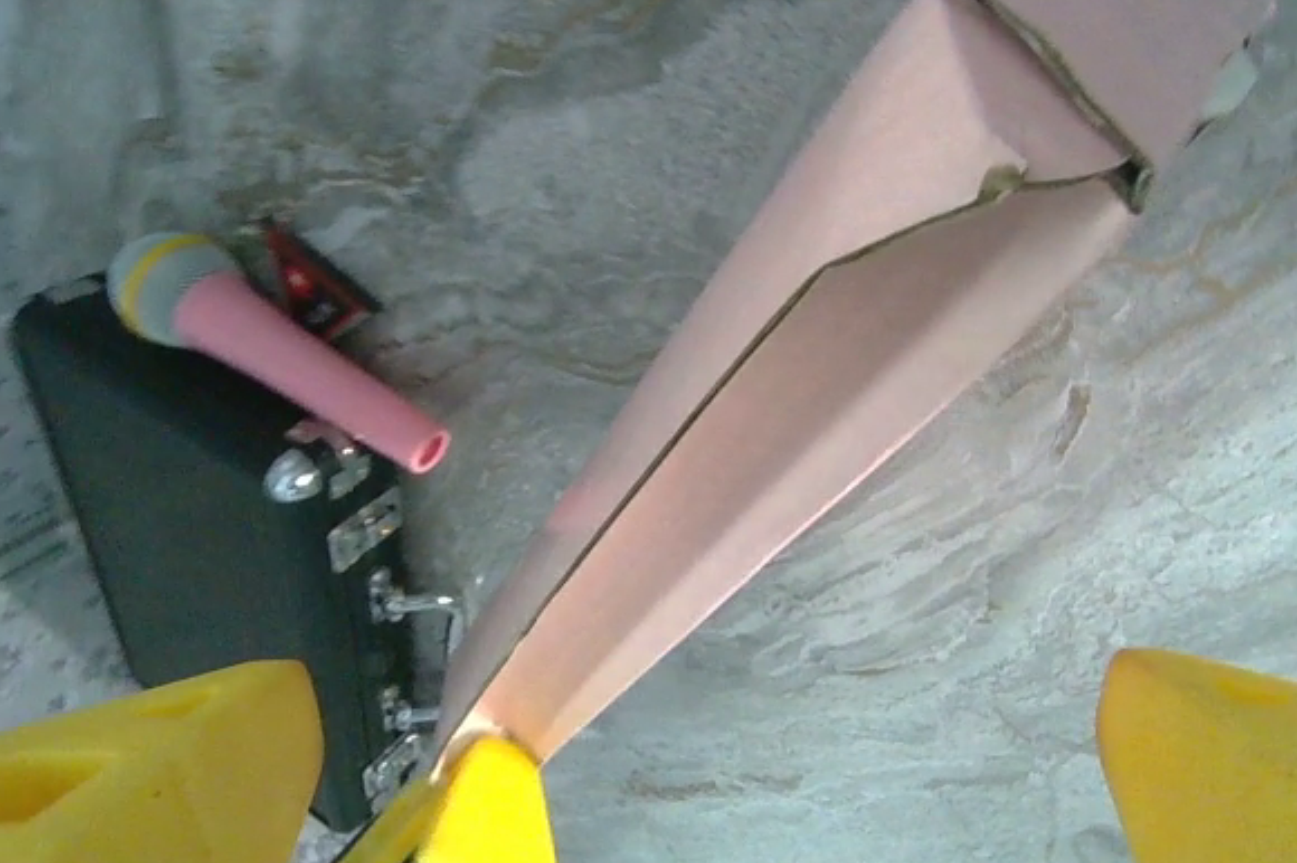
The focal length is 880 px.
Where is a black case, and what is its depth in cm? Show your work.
Pixel: (218, 575)
Edge pixels: (32, 397), (410, 683)
Span in pixels = √((410 − 32)² + (683 − 397)²) = 474 px
Real span ≈ 24.5 cm
Depth = focal length × real span ÷ span in pixels = 880 × 24.5 ÷ 474 = 45.5 cm
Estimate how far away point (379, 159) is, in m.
0.338
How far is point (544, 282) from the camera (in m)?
0.325
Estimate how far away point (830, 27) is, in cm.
23.2
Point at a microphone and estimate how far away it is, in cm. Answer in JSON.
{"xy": [177, 289], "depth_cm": 38.0}
